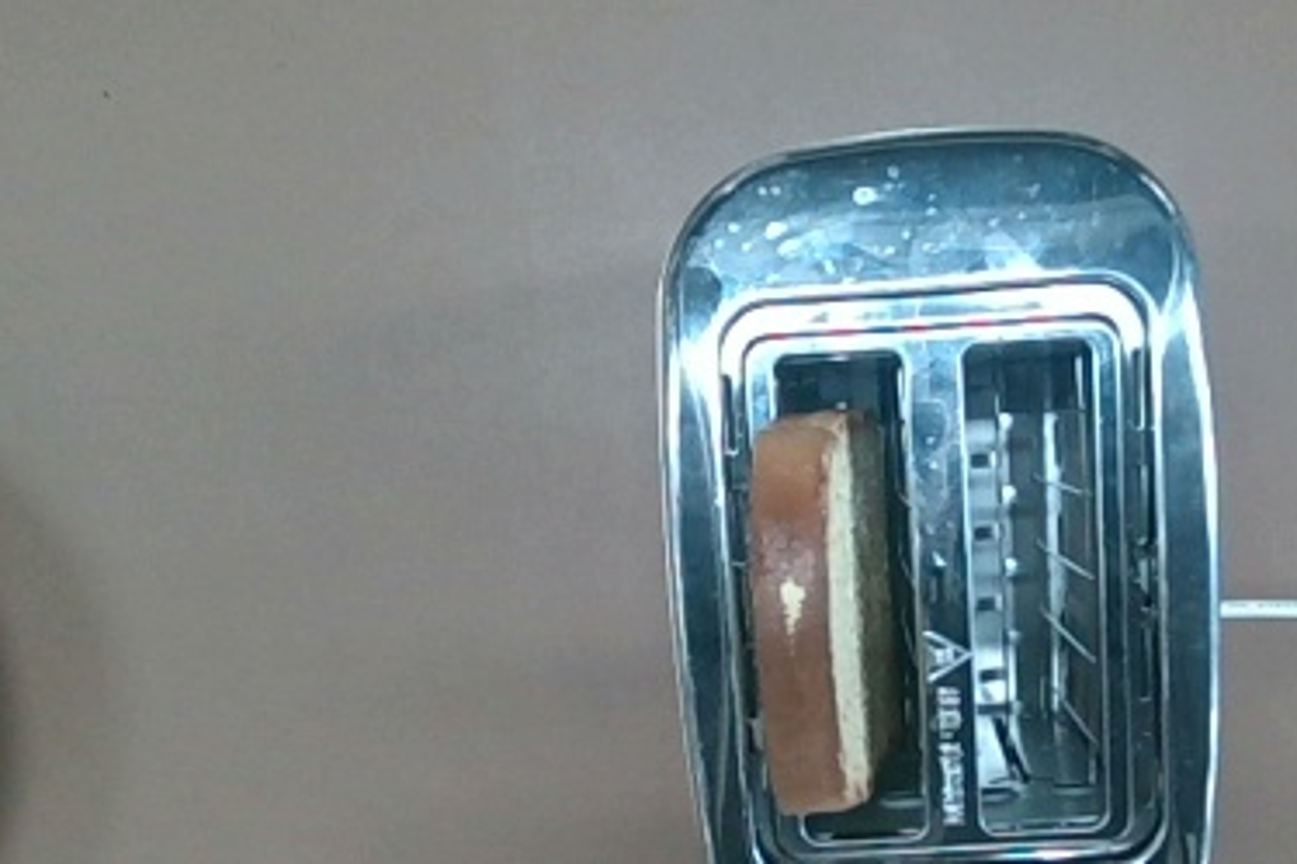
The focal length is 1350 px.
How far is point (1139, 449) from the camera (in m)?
0.375
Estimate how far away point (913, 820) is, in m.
0.396
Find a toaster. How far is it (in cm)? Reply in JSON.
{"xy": [941, 438], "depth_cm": 37.4}
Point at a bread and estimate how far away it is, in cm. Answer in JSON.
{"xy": [816, 529], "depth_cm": 32.7}
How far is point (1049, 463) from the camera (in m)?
0.408
